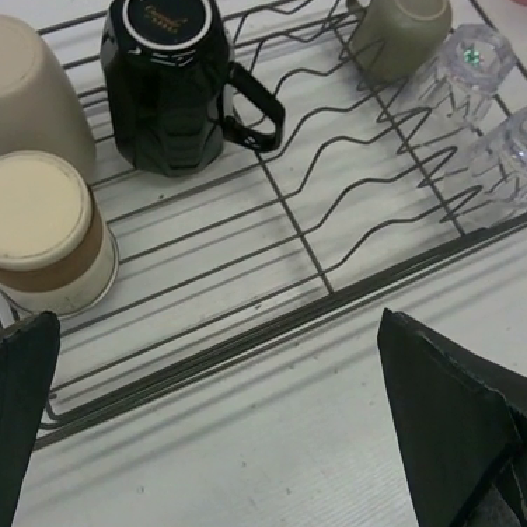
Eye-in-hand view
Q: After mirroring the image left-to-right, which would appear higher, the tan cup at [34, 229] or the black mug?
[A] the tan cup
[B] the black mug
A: [B]
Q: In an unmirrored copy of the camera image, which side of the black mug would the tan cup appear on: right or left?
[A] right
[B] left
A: [B]
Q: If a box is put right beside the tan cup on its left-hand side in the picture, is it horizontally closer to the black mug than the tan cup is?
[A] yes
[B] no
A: [B]
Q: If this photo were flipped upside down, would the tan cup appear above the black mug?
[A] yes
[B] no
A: [A]
